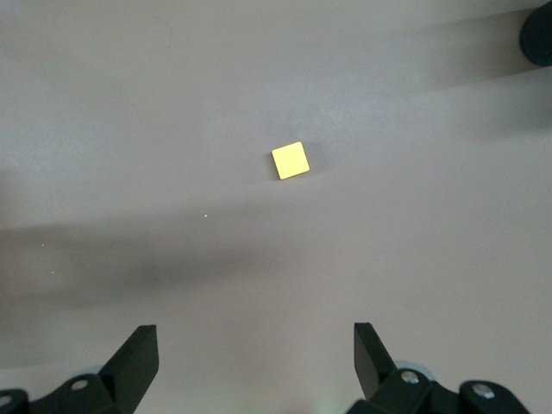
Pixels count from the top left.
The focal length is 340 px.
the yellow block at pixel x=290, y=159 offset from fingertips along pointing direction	15.0 in
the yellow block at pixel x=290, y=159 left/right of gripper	right
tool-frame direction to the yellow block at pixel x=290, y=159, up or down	up
